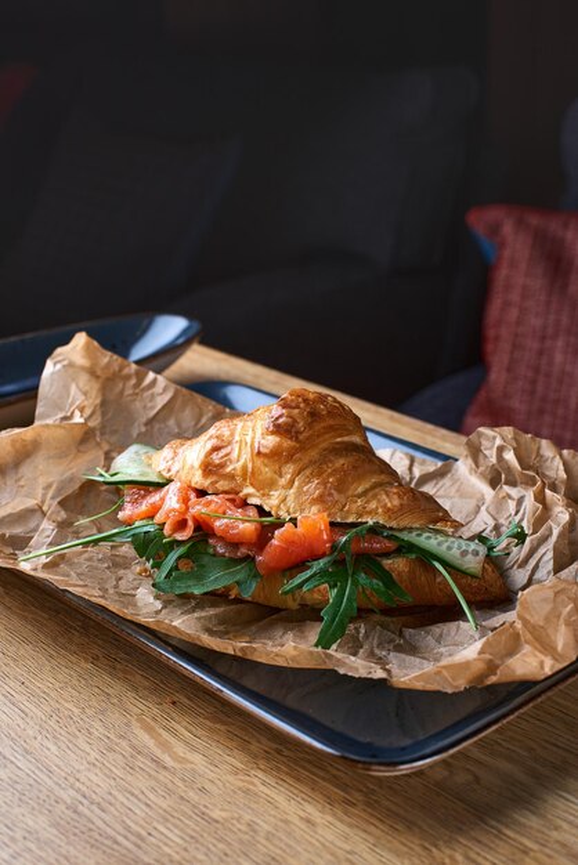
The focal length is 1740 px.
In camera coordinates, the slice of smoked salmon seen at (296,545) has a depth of 71.0 cm.
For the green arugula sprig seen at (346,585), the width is 3.4 cm.
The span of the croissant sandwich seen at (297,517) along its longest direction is 17.2 cm.
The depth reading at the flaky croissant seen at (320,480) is 73.3 cm.
